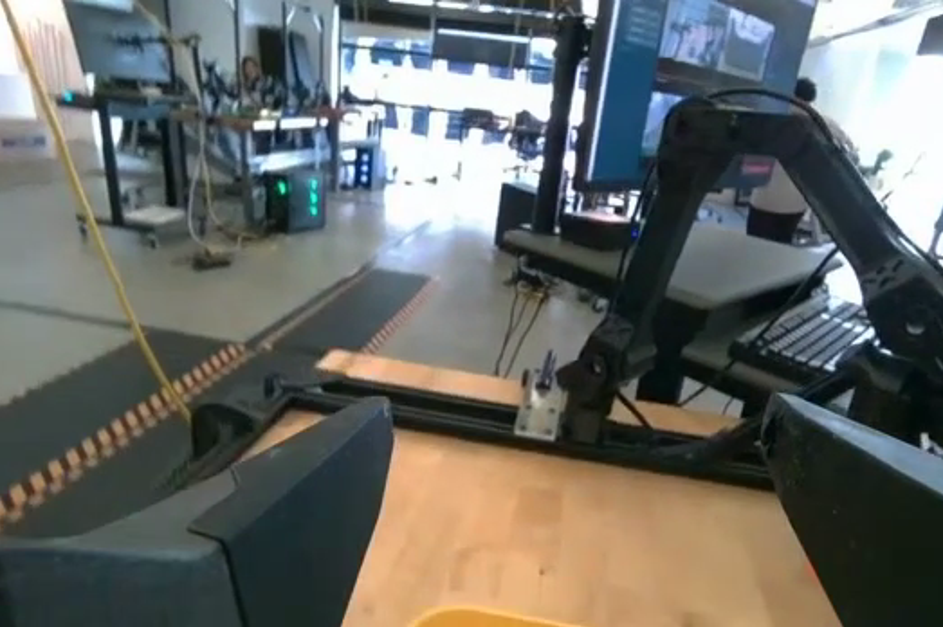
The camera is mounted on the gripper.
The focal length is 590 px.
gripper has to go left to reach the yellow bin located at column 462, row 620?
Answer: Yep.
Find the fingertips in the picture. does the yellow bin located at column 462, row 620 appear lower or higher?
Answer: Lower.
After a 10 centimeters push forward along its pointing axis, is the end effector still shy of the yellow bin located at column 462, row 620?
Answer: Yep.
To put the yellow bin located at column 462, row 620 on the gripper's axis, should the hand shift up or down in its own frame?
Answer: Down.
